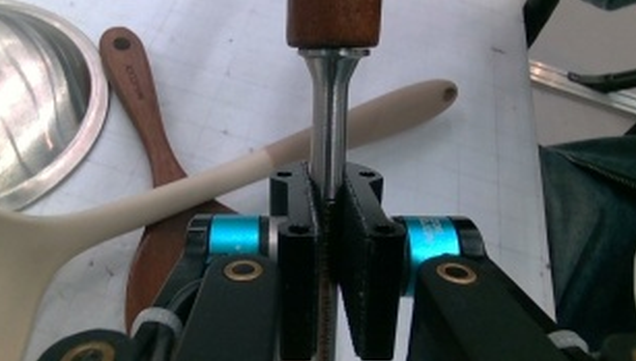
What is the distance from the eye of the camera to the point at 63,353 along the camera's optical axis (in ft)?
0.175

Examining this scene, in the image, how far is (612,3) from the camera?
0.285m

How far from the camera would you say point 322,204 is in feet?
0.336

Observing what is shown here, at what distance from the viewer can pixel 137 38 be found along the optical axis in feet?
0.788

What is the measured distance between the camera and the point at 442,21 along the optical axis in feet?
1.086

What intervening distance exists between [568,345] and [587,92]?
151.6 centimetres

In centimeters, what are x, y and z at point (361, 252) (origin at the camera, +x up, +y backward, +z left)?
(-1.3, -8.0, -0.7)

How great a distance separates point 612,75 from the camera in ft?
4.420

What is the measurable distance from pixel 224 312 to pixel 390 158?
8.08 inches

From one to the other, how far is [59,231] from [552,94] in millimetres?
1422

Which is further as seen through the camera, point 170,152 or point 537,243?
point 537,243

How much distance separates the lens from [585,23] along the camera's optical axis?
1.530 metres

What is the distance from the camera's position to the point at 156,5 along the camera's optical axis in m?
0.274

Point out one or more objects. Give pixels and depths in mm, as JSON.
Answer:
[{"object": "ladle", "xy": [334, 54], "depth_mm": 98}, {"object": "brown wooden spoon", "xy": [139, 86], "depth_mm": 223}]

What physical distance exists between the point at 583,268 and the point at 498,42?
0.178 metres

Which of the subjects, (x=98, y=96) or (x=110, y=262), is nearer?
(x=110, y=262)

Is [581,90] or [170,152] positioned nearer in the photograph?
[170,152]

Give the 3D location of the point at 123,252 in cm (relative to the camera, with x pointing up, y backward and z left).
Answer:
(-3.2, -19.4, 8.7)
